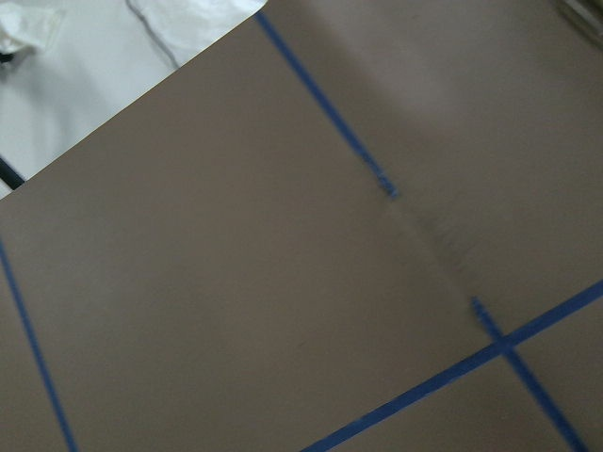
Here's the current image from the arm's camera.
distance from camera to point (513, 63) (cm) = 37.9
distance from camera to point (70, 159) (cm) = 49.2
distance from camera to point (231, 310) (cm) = 40.8
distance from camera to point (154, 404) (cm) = 41.2
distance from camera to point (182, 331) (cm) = 41.8
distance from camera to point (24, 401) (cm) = 45.2
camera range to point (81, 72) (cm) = 65.8
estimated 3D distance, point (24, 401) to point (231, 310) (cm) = 24.9
